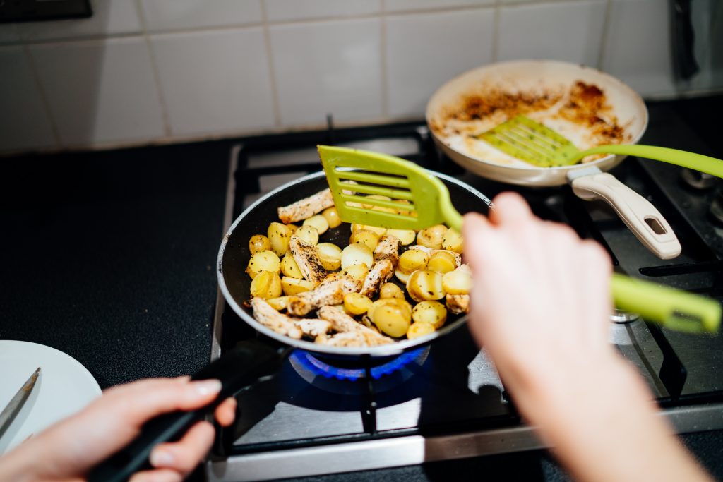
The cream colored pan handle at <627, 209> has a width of 3.0 cm.
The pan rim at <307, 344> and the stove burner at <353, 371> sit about 10.0 cm from each other.
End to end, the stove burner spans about 13.4 cm.
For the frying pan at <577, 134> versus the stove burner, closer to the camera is the stove burner.
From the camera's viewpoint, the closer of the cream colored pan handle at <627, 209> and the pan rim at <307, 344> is the pan rim.
